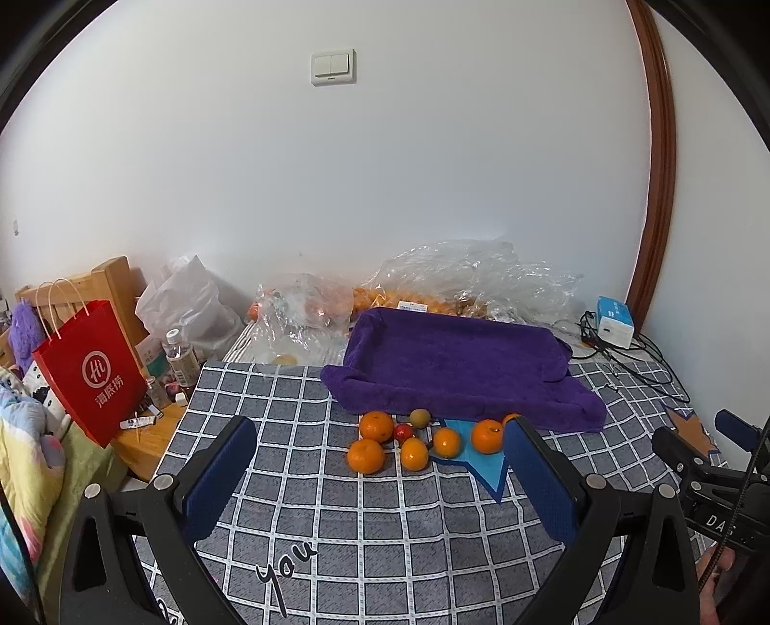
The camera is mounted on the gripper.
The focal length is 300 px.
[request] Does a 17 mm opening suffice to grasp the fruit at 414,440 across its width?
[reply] no
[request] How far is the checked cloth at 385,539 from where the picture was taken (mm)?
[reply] Estimated at 228 mm.
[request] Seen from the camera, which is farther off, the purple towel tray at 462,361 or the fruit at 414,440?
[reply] The purple towel tray is more distant.
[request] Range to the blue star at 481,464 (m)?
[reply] Close to 0.305 m.
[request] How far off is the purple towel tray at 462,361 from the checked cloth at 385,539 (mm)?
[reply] I get 305 mm.
